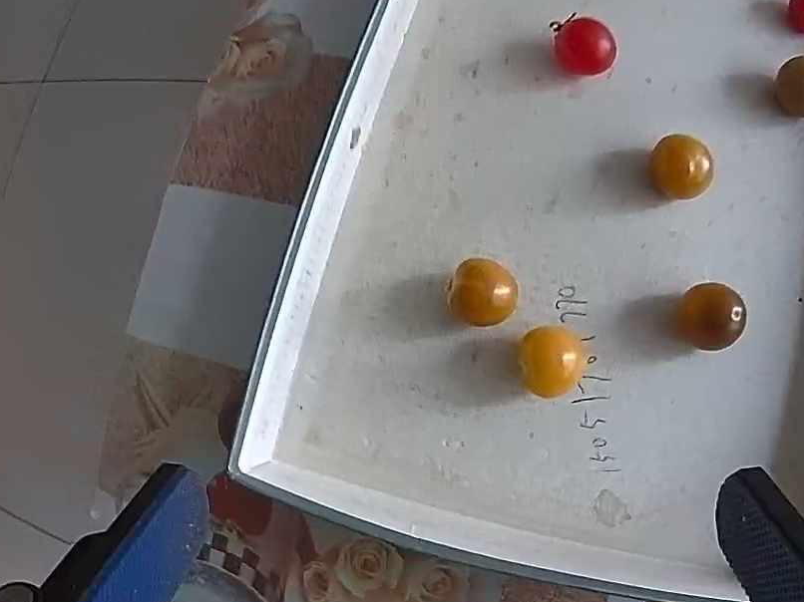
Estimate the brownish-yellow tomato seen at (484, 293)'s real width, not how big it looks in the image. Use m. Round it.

0.02 meters

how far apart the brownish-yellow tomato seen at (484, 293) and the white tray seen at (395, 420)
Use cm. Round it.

5 centimeters

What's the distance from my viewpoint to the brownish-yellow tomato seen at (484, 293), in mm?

186 millimeters

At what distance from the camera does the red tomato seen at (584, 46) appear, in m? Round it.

0.20 meters

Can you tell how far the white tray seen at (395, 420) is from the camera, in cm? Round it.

20 centimeters

